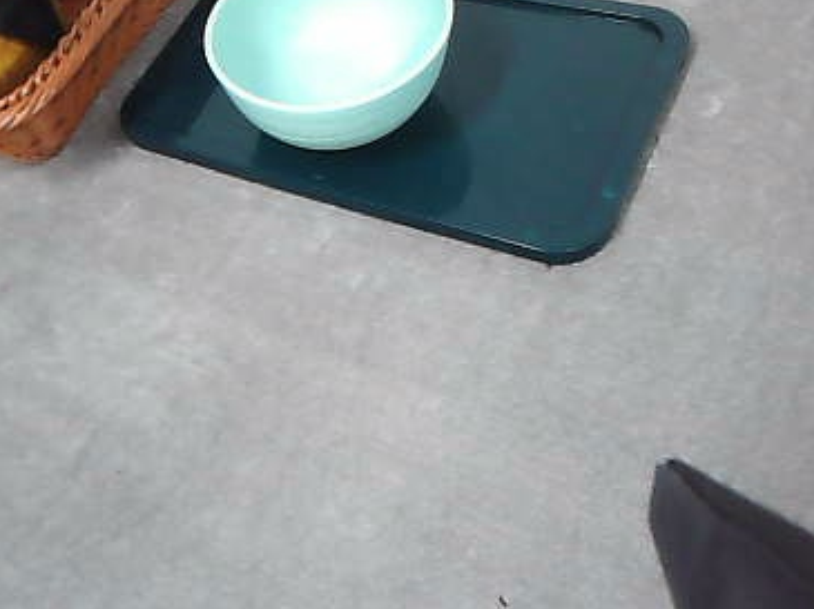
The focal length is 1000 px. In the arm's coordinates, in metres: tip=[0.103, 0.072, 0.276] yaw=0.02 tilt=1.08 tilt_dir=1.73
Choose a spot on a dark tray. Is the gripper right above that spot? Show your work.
Dark tray: at (554, 123)
Where the gripper would land: below the picture
Gap right in the picture ≈ 0.072 m
Gap up in the picture ≈ 0.303 m
Picture right, in the arm's axes = (cos(yaw), sin(yaw)) = (cos(0.02), sin(0.02)) = (1.000, 0.020)
Picture up, in the arm's axes = (-sin(yaw), cos(yaw)) = (-0.020, 1.000)
Move = gap right · picture right + gap up · picture up = 0.072 · (1.000, 0.020) + 0.303 · (-0.020, 1.000) = (0.066, 0.304) m
New position = tip + move = (0.103, 0.072) + (0.066, 0.304) = (0.169, 0.376) m
Length of the move = √(0.066² + 0.304²) = 0.311 m
Lined up (within 0.02 m)? 0.311 ≥ 0.02, so no
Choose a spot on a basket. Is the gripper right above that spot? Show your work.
Basket: at (30, 97)
Where the gripper would land: below the picture
Gap right in the picture ≈ -0.171 m
Gap up in the picture ≈ 0.311 m
Picture right, in the arm's axes = (cos(yaw), sin(yaw)) = (cos(0.02), sin(0.02)) = (1.000, 0.020)
Picture up, in the arm's axes = (-sin(yaw), cos(yaw)) = (-0.020, 1.000)
Move = gap right · picture right + gap up · picture up = -0.171 · (1.000, 0.020) + 0.311 · (-0.020, 1.000) = (-0.177, 0.308) m
New position = tip + move = (0.103, 0.072) + (-0.177, 0.308) = (-0.074, 0.380) m
Length of the move = √((-0.177)² + 0.308²) = 0.355 m
Lined up (within 0.02 m)? 0.355 ≥ 0.02, so no
